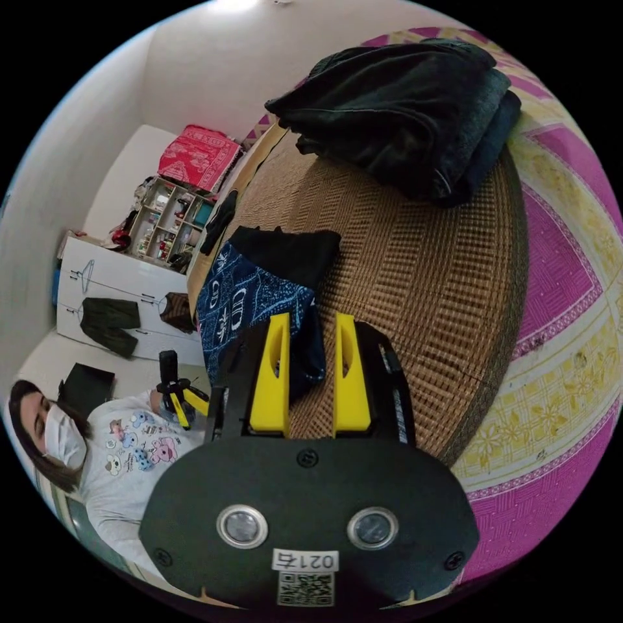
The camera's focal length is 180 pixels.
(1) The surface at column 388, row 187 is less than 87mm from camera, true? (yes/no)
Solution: No.
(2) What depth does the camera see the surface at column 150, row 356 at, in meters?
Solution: Roughly 2.073m.
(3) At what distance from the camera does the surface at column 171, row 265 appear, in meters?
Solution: Roughly 2.049m.
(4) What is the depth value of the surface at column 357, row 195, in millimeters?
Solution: Roughly 224mm.
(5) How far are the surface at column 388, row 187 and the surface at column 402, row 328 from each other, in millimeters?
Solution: Roughly 178mm.
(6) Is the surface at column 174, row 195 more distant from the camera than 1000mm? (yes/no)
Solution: Yes.
